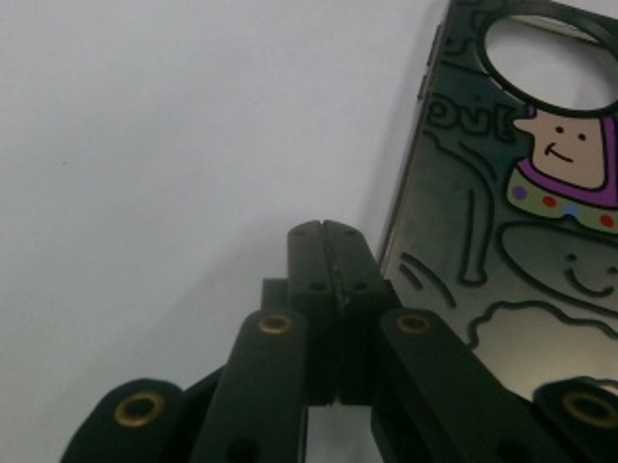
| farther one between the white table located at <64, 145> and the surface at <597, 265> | The white table located at <64, 145>. |
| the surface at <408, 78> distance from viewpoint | 0.16 metres. |
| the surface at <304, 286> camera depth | 0.08 metres. |
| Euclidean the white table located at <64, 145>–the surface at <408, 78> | 0.12 metres. |
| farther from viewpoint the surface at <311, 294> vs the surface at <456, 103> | The surface at <456, 103>. |
